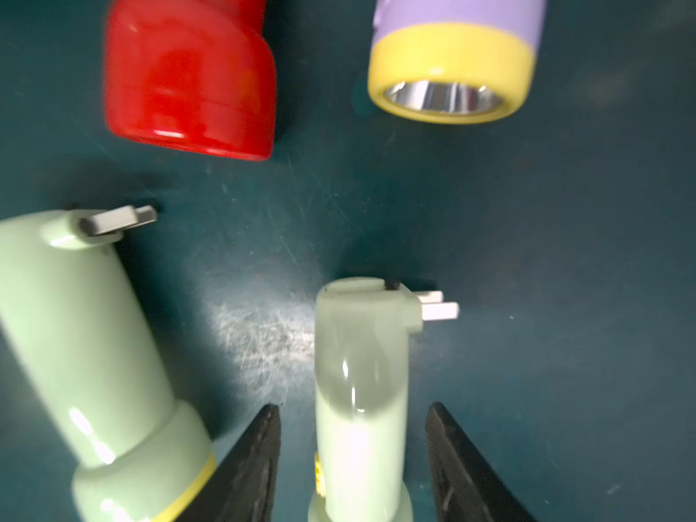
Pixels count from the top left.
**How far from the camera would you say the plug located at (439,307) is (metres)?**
about 0.12 metres

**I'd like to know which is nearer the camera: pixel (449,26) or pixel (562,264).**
pixel (449,26)

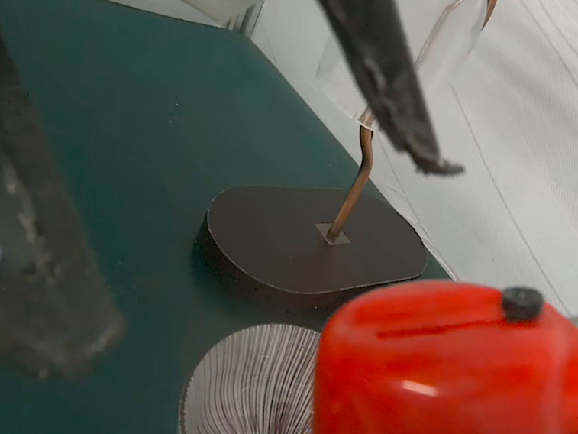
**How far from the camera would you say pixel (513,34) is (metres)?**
about 0.47 metres

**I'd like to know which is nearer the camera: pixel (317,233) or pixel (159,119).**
pixel (317,233)

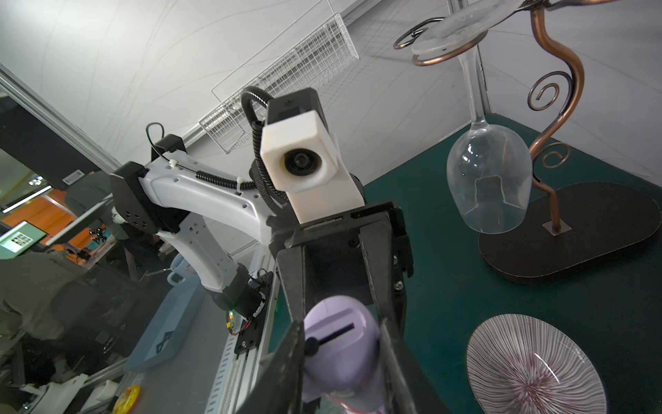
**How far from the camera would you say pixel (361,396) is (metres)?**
about 0.09 metres

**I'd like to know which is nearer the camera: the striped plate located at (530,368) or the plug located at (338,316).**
the plug

